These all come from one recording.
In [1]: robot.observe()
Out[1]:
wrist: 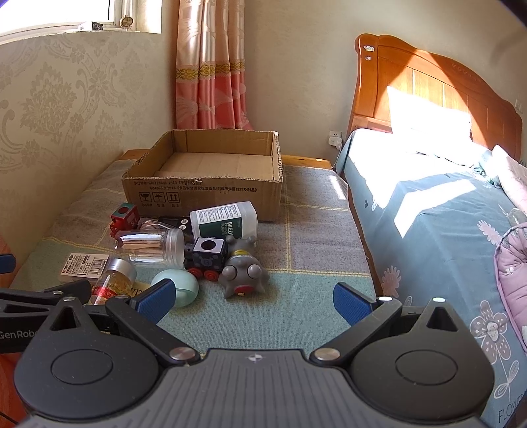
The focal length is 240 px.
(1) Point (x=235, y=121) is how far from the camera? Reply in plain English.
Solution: Estimated at 119.3 cm.
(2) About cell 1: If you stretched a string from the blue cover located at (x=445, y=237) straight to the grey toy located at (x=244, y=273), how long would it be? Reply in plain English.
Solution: 63.2 cm or so.
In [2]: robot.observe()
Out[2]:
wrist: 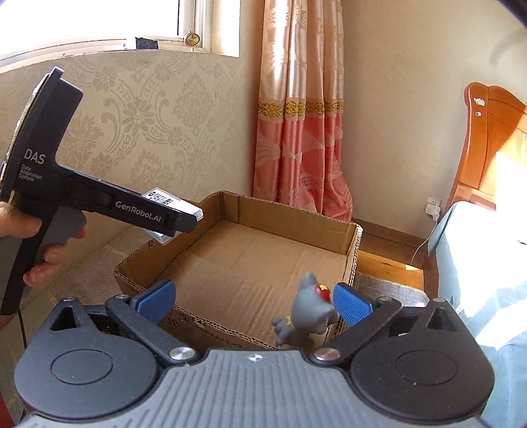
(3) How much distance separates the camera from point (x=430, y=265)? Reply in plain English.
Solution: 103.7 cm from the camera.
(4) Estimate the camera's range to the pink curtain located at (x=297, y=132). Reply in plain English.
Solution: Depth: 80.7 cm.
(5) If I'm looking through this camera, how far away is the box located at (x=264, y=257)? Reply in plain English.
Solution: Estimated at 39.1 cm.
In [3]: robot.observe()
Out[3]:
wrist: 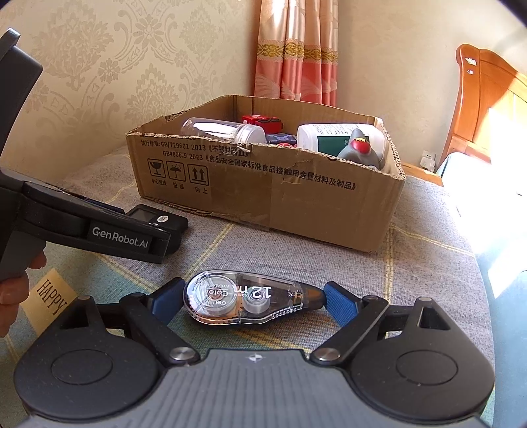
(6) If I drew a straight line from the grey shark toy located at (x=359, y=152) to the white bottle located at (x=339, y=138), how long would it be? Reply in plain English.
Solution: About 4.2 cm.
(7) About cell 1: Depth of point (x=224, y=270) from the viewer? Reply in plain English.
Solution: Approximately 27.9 cm.
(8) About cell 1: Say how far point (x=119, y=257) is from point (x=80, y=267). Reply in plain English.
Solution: About 6.6 cm apart.
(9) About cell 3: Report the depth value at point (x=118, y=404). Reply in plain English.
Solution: Roughly 3.5 cm from the viewpoint.
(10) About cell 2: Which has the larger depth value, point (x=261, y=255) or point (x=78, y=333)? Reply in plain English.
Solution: Point (x=261, y=255) is the farther one.
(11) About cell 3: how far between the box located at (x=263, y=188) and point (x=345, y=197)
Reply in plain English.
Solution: About 6.4 cm apart.
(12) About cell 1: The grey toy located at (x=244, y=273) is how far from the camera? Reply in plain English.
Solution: 27.8 cm, roughly.
